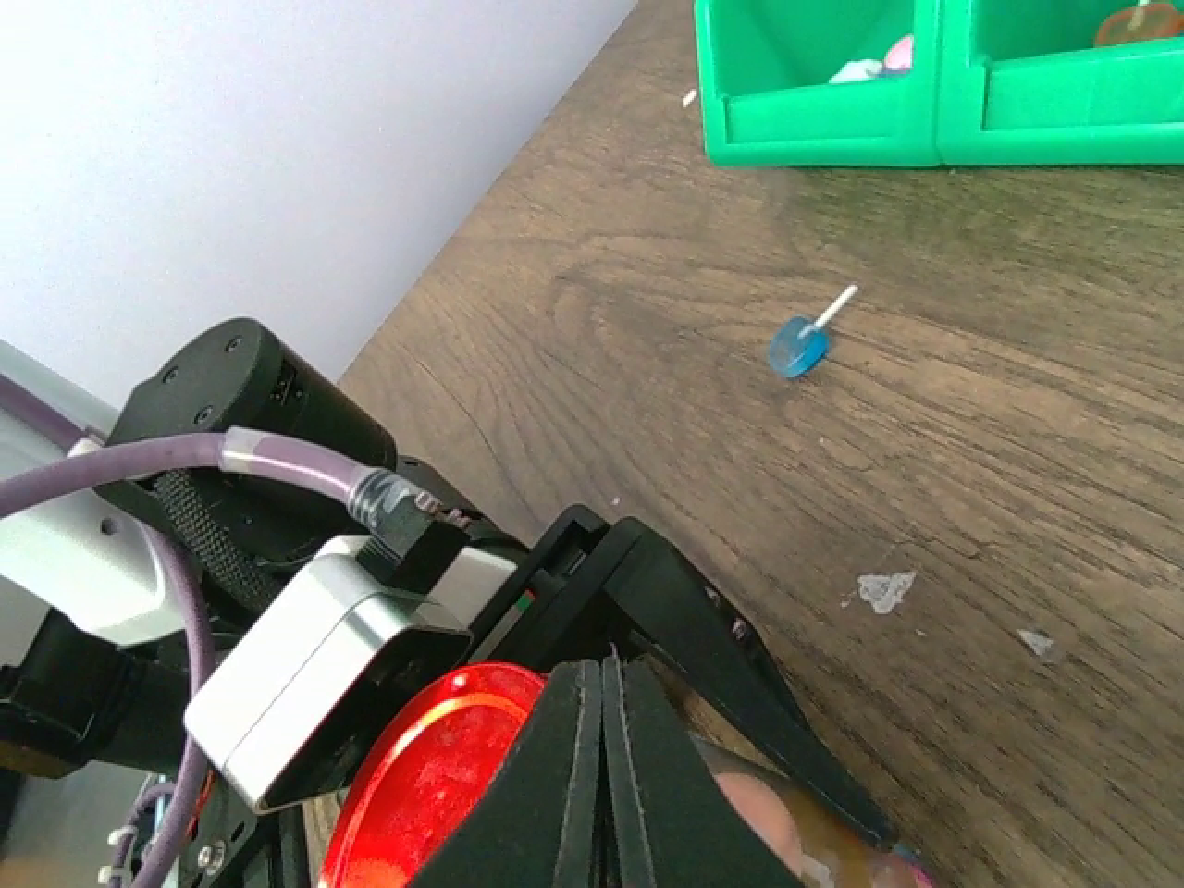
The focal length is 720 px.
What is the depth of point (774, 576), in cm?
23.4
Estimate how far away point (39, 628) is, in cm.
32.9
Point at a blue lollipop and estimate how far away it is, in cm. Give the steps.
Location: (801, 345)
Endpoints: (774, 370), (857, 287)
Size in the image = √((857 - 774)² + (370 - 287)²) = 117 px
Real size ≈ 4.3 cm
Depth = focal length × real size / size in the image = 720 × 4.3 / 117 = 26.5 cm
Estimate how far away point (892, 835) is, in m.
0.146
